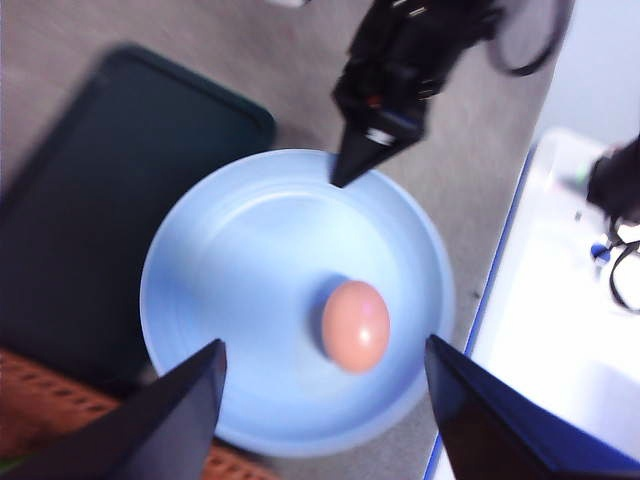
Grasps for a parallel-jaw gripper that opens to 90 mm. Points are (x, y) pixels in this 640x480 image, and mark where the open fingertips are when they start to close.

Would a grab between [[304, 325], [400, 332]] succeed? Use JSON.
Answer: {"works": true}

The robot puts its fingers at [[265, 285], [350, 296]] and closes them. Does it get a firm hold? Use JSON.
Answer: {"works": false, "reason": "finger_hits_object"}

